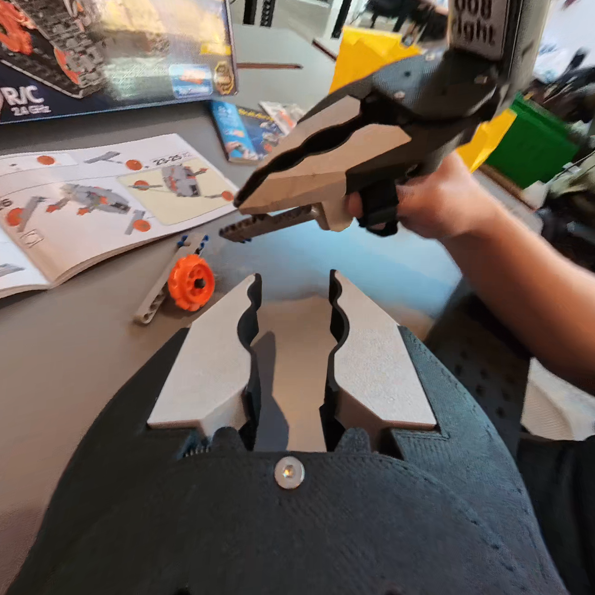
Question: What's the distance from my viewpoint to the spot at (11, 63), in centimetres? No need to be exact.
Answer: 19 centimetres.

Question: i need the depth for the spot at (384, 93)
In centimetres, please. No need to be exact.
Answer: 15 centimetres.

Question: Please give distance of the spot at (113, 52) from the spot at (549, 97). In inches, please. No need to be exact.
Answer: 47 inches.

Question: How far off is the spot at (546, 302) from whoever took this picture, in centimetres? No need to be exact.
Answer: 23 centimetres.

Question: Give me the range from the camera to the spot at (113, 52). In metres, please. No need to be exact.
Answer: 0.23 metres.

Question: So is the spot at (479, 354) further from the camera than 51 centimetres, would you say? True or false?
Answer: False.

